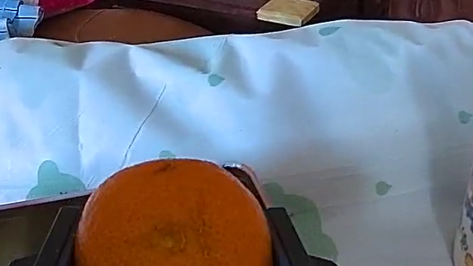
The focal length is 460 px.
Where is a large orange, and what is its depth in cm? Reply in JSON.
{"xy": [174, 245], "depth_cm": 8.8}
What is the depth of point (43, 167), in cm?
25.3
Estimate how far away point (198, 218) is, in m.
0.092
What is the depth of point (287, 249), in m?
0.092
